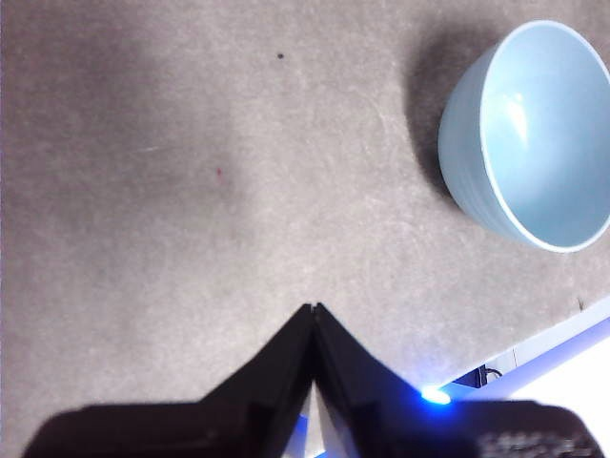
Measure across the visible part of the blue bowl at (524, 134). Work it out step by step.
True size ≈ 10.6 cm
Edge pixels: (524, 24), (524, 240)
Size in pixels = 240 - 24 = 216 px
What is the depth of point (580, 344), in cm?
32.4
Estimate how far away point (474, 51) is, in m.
0.278
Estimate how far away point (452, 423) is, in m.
0.053
